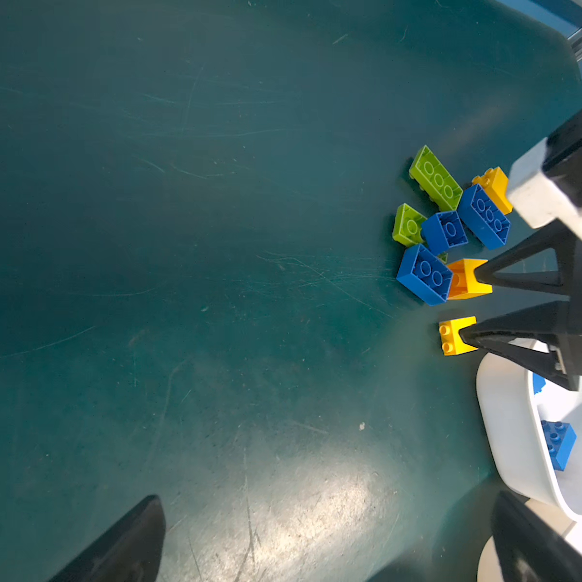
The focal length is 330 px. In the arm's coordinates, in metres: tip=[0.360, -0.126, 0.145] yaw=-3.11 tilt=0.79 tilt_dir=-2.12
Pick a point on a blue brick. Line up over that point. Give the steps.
Blue brick: at (425, 275)
Where the gripper would land: (220, 436)
Gap right in the image ≈ 0.168 m
Gap up in the image ≈ 0.117 m
Image right, in the arm's axes = (cos(yaw), sin(yaw)) = (cos(-3.11), sin(-3.11)) = (-1.000, -0.032)
Image up, in the arm's axes = (-sin(yaw), cos(yaw)) = (0.032, -1.000)
Move = gap right × image right + gap up × image up = 0.168 × (-1.000, -0.032) + 0.117 × (0.032, -1.000) = (-0.164, -0.122) m
Target = tip + move = (0.360, -0.126) + (-0.164, -0.122) = (0.196, -0.248) m
Distance to move = √((-0.164)² + (-0.122)²) = 0.204 m
Already lined up (within 0.02 m)? 0.204 ≥ 0.02, so no
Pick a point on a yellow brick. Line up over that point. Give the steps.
Yellow brick: at (467, 287)
Where the gripper would land: (220, 436)
Gap right in the image ≈ 0.211 m
Gap up in the image ≈ 0.110 m
Image right, in the arm's axes = (cos(yaw), sin(yaw)) = (cos(-3.11), sin(-3.11)) = (-1.000, -0.032)
Image up, in the arm's axes = (-sin(yaw), cos(yaw)) = (0.032, -1.000)
Move = gap right × image right + gap up × image up = 0.211 × (-1.000, -0.032) + 0.110 × (0.032, -1.000) = (-0.207, -0.117) m
Target = tip + move = (0.360, -0.126) + (-0.207, -0.117) = (0.153, -0.243) m
Distance to move = √((-0.207)² + (-0.117)²) = 0.238 m
Already lined up (within 0.02 m)? 0.238 ≥ 0.02, so no
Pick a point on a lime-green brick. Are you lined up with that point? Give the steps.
Lime-green brick: at (428, 170)
Where the gripper would land: (220, 436)
Gap right in the image ≈ 0.189 m
Gap up in the image ≈ 0.225 m
Image right, in the arm's axes = (cos(yaw), sin(yaw)) = (cos(-3.11), sin(-3.11)) = (-1.000, -0.032)
Image up, in the arm's axes = (-sin(yaw), cos(yaw)) = (0.032, -1.000)
Move = gap right × image right + gap up × image up = 0.189 × (-1.000, -0.032) + 0.225 × (0.032, -1.000) = (-0.182, -0.231) m
Target = tip + move = (0.360, -0.126) + (-0.182, -0.231) = (0.178, -0.357) m
Distance to move = √((-0.182)² + (-0.231)²) = 0.294 m
Lined up (within 0.02 m)? 0.294 ≥ 0.02, so no
